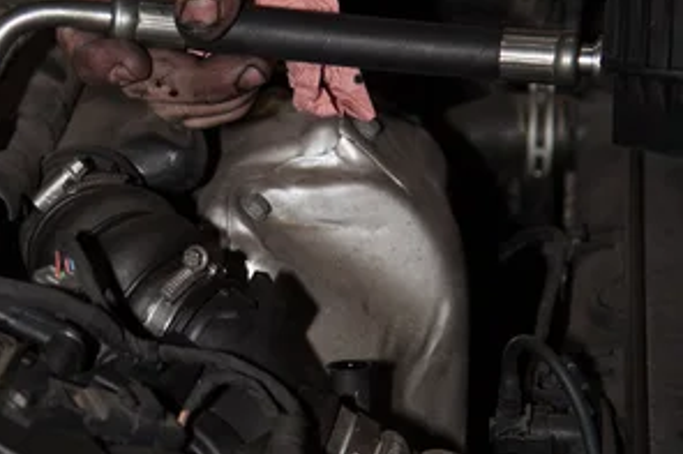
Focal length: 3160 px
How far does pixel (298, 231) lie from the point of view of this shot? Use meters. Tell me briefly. Pixel (298, 231) sits 1.47m from the camera.
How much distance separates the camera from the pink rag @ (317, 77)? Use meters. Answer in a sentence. From the viewpoint of this photo, the pink rag @ (317, 77) is 1.45m away.
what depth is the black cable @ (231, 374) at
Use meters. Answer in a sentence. The distance from the camera to the black cable @ (231, 374) is 1.26m.
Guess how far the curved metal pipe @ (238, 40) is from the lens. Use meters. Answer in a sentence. The image puts the curved metal pipe @ (238, 40) at a depth of 1.37m.
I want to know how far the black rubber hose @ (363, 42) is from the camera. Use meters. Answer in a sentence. Measured from the camera, the black rubber hose @ (363, 42) is 1.35m away.
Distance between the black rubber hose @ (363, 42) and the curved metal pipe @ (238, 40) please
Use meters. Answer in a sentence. The distance of the black rubber hose @ (363, 42) from the curved metal pipe @ (238, 40) is about 0.06m.
